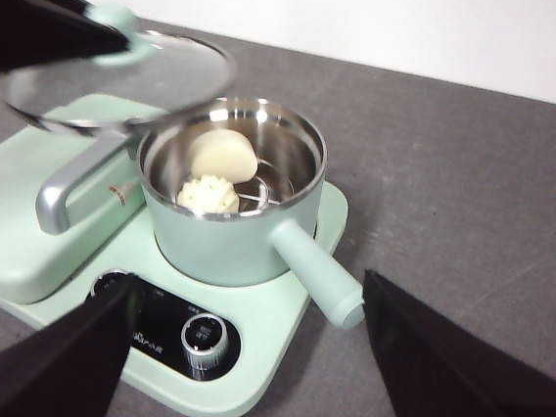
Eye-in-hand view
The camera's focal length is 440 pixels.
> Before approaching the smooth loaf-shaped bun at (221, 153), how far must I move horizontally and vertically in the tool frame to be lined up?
Left: 2.6 cm and down: 4.7 cm.
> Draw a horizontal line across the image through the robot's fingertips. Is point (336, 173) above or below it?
Above.
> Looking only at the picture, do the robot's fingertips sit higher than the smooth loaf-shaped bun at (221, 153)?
No.
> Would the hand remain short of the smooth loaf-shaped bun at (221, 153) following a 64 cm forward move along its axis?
No.
